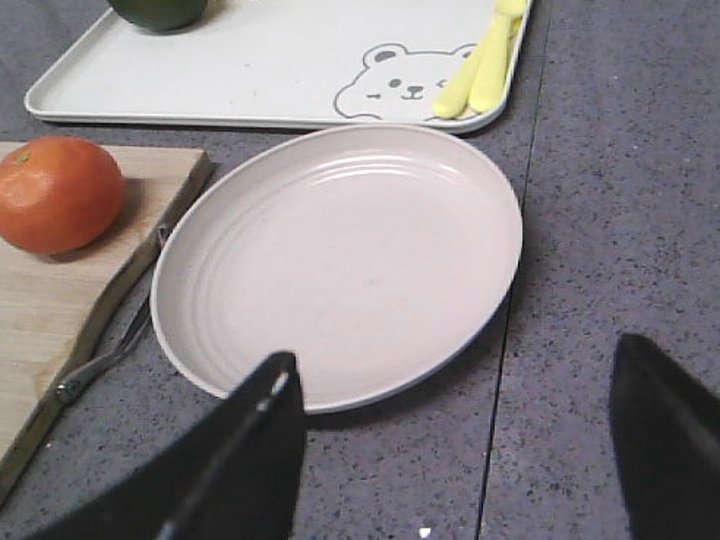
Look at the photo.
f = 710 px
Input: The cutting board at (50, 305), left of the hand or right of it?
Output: Left
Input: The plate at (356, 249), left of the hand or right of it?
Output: Left
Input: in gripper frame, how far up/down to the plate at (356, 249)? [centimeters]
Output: Down by 9.8 centimeters
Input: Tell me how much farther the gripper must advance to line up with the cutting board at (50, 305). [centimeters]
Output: 25.6 centimeters
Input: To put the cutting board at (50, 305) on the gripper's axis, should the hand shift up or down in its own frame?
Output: Down
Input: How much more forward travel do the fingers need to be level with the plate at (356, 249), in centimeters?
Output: 27.4 centimeters
